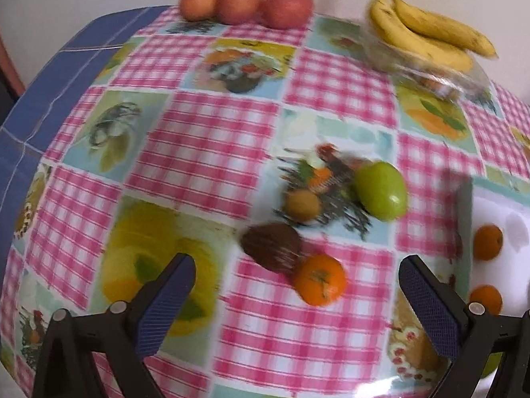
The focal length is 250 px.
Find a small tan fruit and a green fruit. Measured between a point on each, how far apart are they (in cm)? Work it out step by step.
Small tan fruit: pixel (302, 204), depth: about 17.7 cm
Green fruit: pixel (382, 190), depth: about 17.5 cm
Difference across the image: about 6.1 cm
Depth difference = 17.7 - 17.5 = 0.2 cm
Distance = sqrt(difference across the image^2 + depth difference^2) = sqrt(6.1^2 + 0.2^2) = 6.1 cm
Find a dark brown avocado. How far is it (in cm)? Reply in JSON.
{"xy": [272, 246], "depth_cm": 15.7}
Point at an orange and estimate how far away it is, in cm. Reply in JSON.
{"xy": [320, 279], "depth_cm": 14.5}
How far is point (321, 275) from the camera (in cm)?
14.7
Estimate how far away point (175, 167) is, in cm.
20.2
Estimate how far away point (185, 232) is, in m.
0.178
